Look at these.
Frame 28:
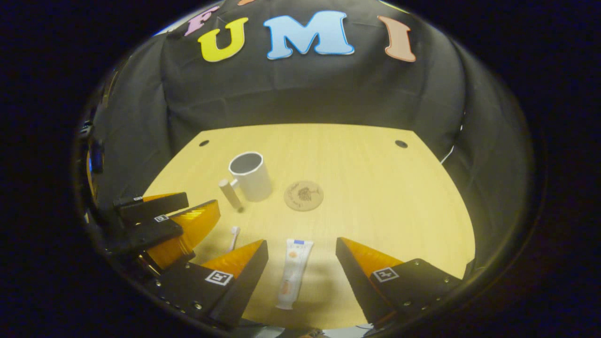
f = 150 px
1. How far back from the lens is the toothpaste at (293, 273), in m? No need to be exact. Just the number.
0.21
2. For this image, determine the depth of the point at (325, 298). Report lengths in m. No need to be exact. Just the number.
0.18
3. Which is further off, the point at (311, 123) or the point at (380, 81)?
point at (311, 123)
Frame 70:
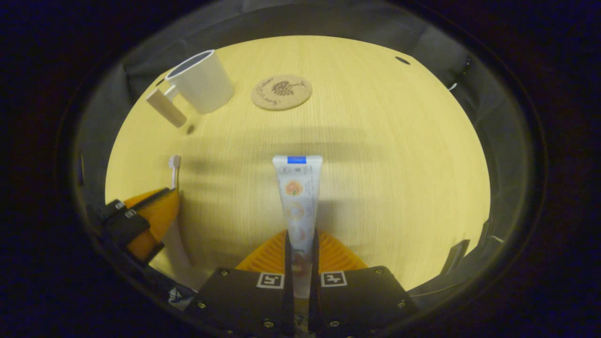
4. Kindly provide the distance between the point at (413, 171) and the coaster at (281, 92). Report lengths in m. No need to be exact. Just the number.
0.22
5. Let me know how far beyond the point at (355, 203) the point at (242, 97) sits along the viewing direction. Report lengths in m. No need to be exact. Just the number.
0.04
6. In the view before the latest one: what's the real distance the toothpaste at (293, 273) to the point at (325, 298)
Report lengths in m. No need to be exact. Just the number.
0.08
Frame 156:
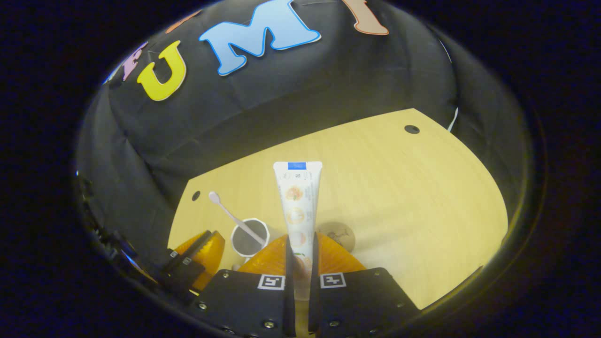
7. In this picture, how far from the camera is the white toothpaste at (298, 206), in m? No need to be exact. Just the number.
0.11
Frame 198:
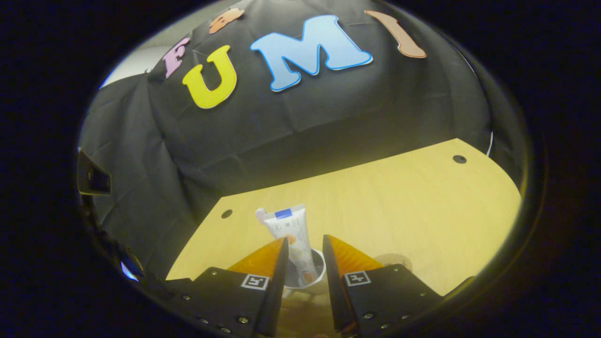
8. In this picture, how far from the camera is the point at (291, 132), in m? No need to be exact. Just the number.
0.51
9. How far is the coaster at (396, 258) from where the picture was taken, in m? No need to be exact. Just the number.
0.18
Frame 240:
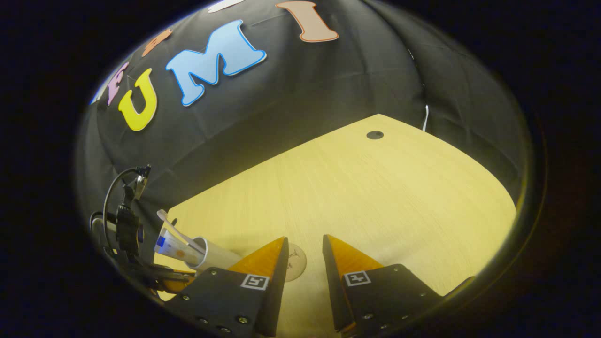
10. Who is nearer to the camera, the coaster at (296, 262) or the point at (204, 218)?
coaster at (296, 262)
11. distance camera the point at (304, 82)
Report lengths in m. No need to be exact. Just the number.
0.39
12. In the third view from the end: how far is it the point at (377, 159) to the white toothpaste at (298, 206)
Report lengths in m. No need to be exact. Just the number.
0.33
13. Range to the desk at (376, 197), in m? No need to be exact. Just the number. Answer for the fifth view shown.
0.25
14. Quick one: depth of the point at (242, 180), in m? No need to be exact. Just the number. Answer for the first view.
0.28
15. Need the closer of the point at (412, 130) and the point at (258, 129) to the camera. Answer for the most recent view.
point at (412, 130)
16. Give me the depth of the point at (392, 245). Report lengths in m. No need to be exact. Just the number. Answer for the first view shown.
0.23
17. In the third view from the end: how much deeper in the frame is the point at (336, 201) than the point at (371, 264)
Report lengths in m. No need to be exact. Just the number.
0.12
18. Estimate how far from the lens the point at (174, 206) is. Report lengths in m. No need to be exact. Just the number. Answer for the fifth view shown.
0.68
